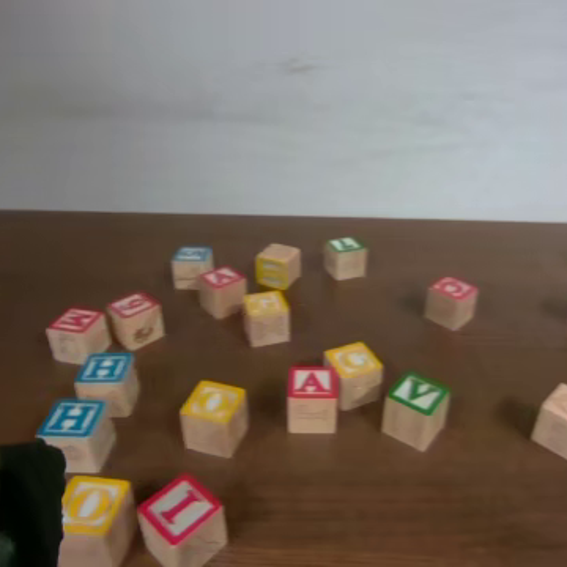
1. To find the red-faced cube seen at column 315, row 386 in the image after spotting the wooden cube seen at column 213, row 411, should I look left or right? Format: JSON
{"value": "right"}
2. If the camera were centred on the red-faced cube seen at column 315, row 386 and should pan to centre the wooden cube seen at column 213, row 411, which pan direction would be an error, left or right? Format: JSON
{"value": "right"}
